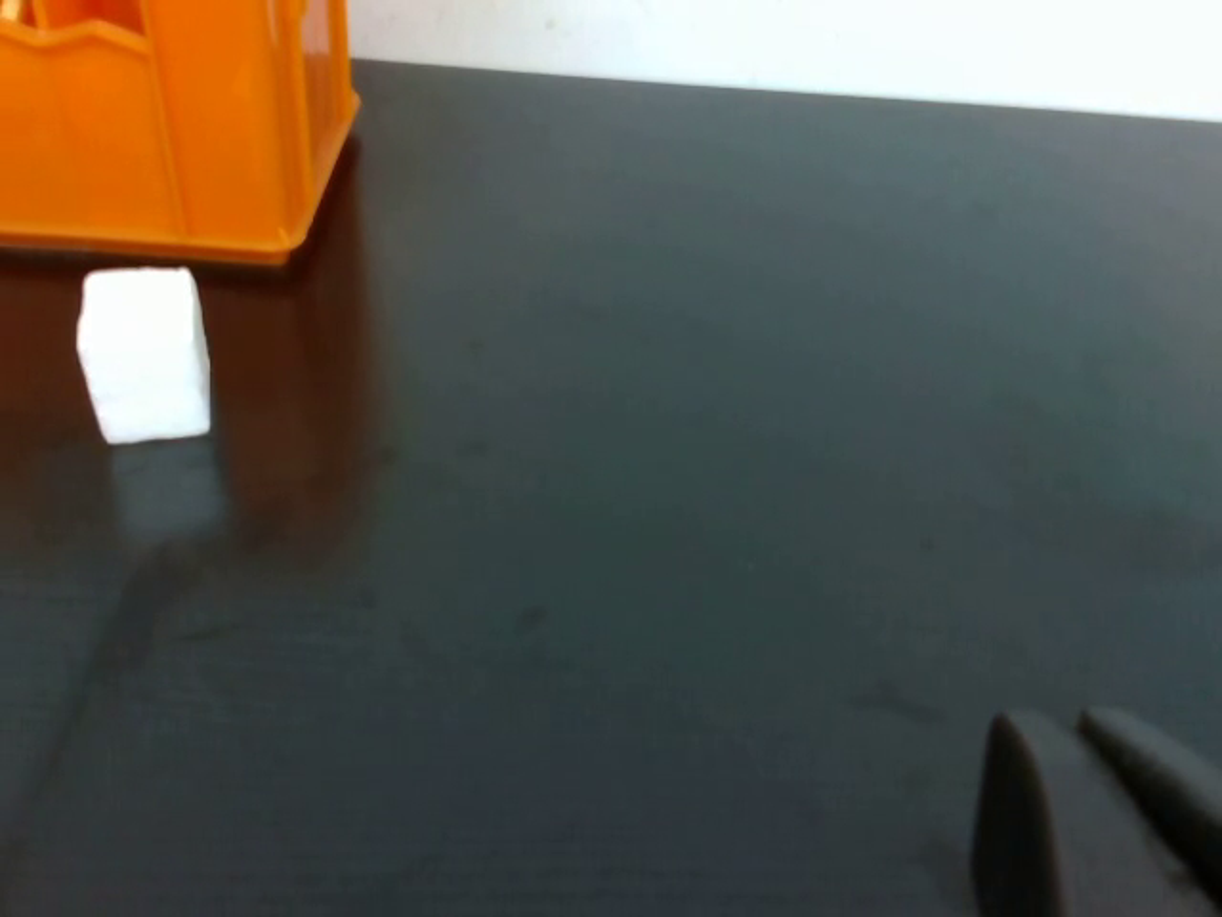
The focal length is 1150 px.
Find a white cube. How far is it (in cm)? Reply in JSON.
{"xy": [142, 344], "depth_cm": 30.3}
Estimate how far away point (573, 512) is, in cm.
31.4
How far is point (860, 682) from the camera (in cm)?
27.6
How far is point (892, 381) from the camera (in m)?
0.377
